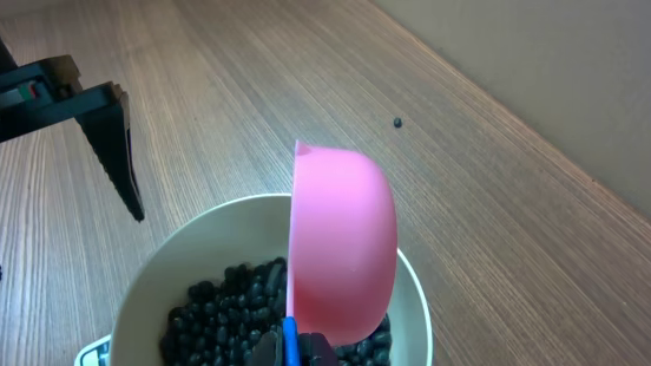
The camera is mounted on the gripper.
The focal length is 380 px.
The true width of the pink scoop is 35 mm.
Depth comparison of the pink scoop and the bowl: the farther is the bowl.
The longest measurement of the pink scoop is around 67 mm.
